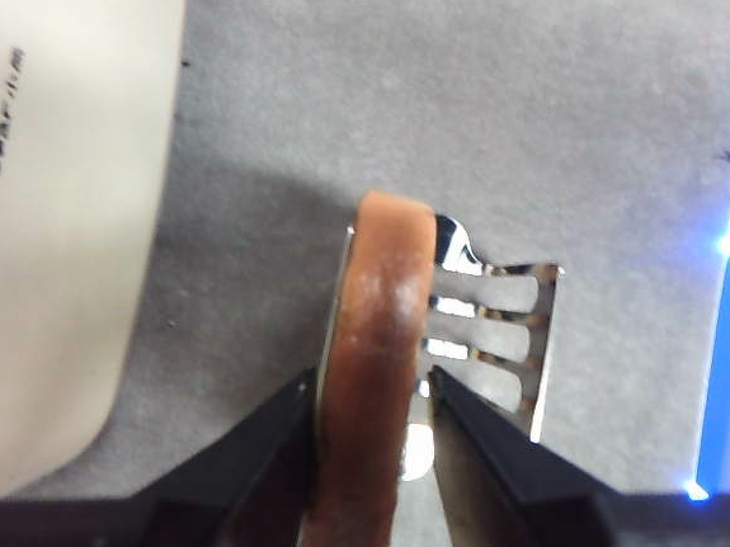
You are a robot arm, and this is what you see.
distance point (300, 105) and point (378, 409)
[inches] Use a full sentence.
As the crow flies, point (300, 105) to point (378, 409) is 7.6 inches.
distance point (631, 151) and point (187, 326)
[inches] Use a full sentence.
As the crow flies, point (631, 151) to point (187, 326) is 8.5 inches.
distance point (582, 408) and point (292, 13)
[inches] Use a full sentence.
As the crow flies, point (582, 408) to point (292, 13) is 8.8 inches.
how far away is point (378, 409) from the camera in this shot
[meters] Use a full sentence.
From the lens, point (378, 409) is about 0.105 meters away.
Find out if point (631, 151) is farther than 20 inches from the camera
No
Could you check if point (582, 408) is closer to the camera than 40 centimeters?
Yes
